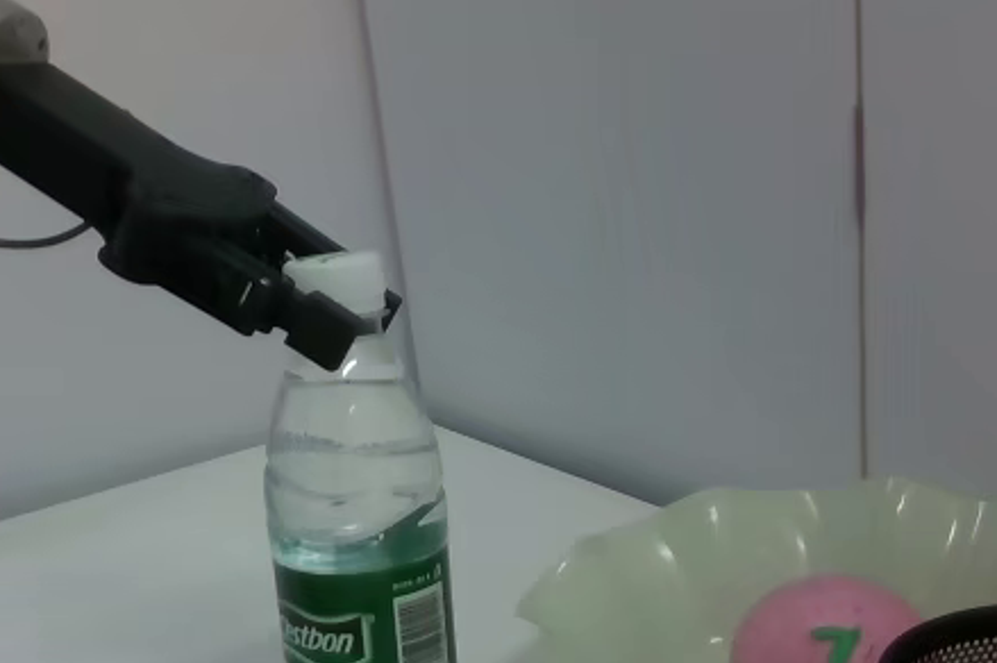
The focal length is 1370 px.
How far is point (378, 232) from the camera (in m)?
0.945
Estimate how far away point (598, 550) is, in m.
0.556
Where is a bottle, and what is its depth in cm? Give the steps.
Location: (357, 480)
Opposite edges: (275, 575), (445, 560)
Span in the image = √((445 - 275)² + (575 - 560)²) = 171 px
Actual span ≈ 5.8 cm
Depth = focal length × actual span / span in the image = 1370 × 5.8 / 171 = 46.5 cm
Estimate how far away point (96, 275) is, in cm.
88.1
